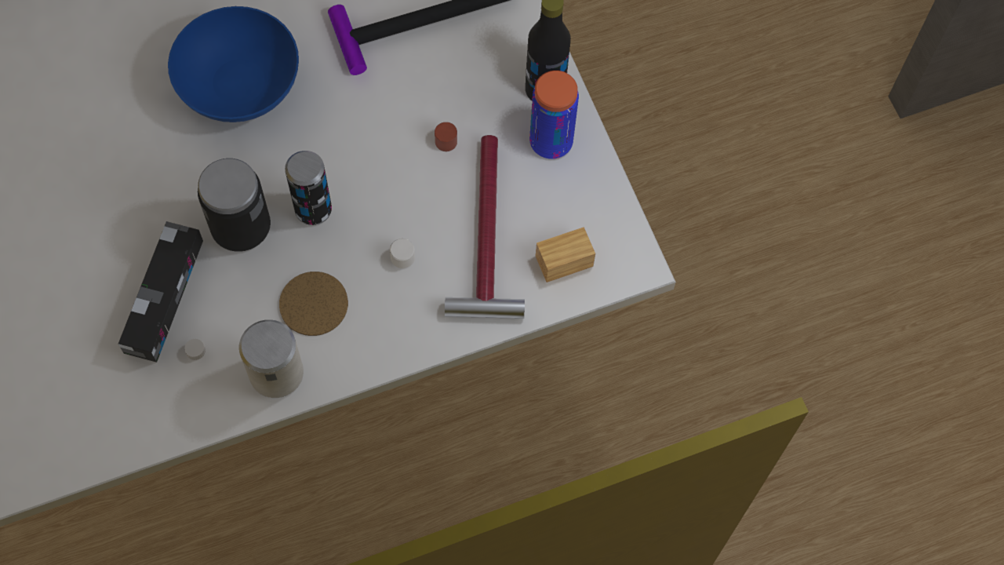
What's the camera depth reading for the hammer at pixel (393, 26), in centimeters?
233 cm.
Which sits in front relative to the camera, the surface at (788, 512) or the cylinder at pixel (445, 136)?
The cylinder at pixel (445, 136).
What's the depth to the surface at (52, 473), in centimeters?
208 cm.
